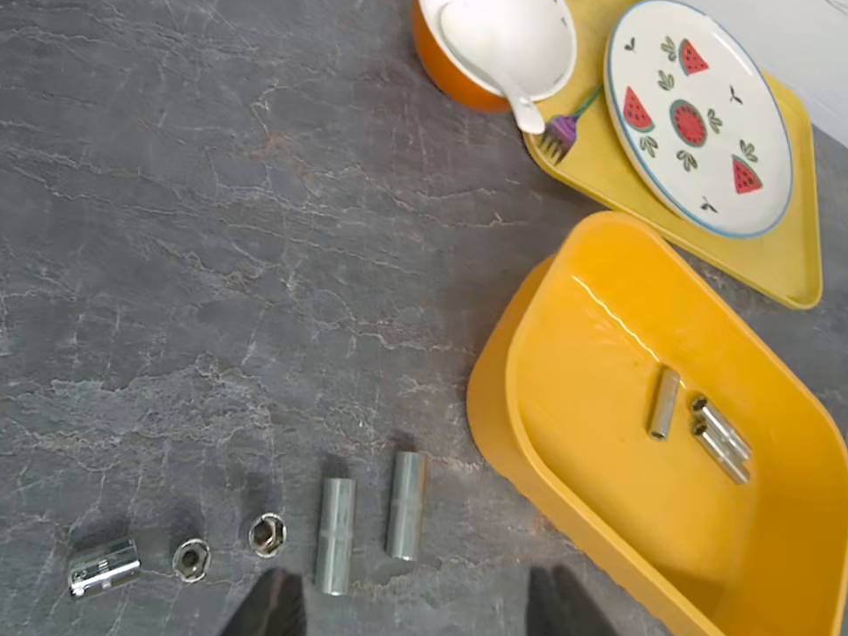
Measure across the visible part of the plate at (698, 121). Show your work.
True size ≈ 20.5 cm
Edges: (639, 3), (755, 235)
Size in pixels = sqrt((755 - 639)^2 + (235 - 3)^2) = 259 px
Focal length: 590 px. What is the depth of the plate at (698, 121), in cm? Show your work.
Distance = focal length * true size / size in pixels = 590 * 20.5 / 259 = 46.7 cm
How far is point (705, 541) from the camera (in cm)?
38.6
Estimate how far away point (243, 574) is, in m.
0.27
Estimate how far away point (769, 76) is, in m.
0.57
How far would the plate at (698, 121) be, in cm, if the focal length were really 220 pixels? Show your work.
Distance = focal length * true size / size in pixels = 220 * 20.5 / 259 = 17.4 cm
